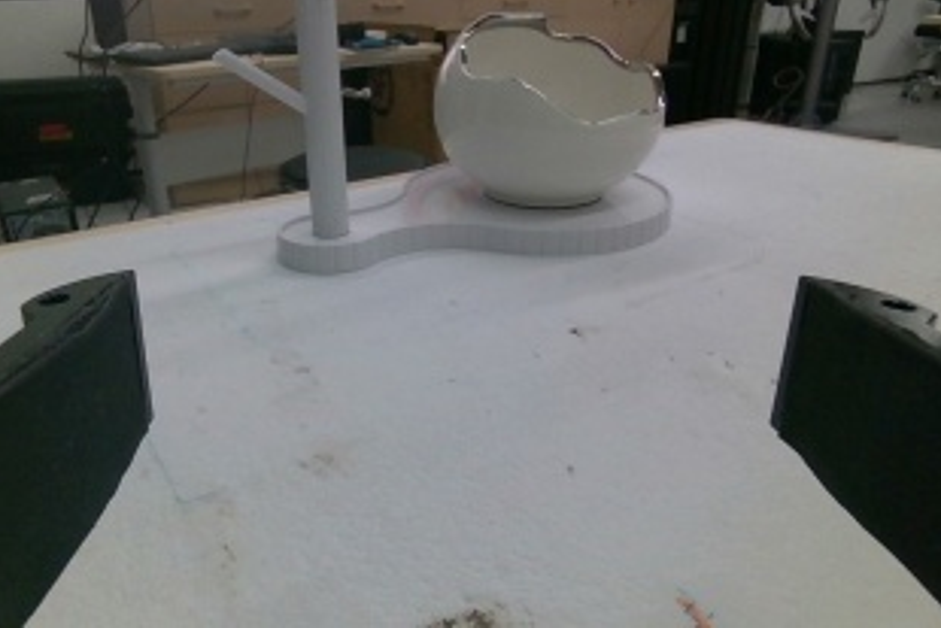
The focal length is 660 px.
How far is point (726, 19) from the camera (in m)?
2.63
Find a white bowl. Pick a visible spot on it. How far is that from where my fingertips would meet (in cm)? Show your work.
Where the fingertips would meet: pixel (451, 307), depth ~ 11.4 cm
White bowl: pixel (547, 107), depth ~ 34.2 cm
Ahead = object depth - fingertip depth = 34.2 - 11.4 = 22.8 cm
Right of the fingertips ~ 7.0 cm
Down from the fingertips ~ -8.9 cm
Total distance = sqrt(ahead**2 + right**2 + down**2) = sqrt(22.8**2 + 7.0**2 + (-8.9)**2) = 25.5 cm
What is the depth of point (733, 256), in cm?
35.3
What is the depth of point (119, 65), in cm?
143.3
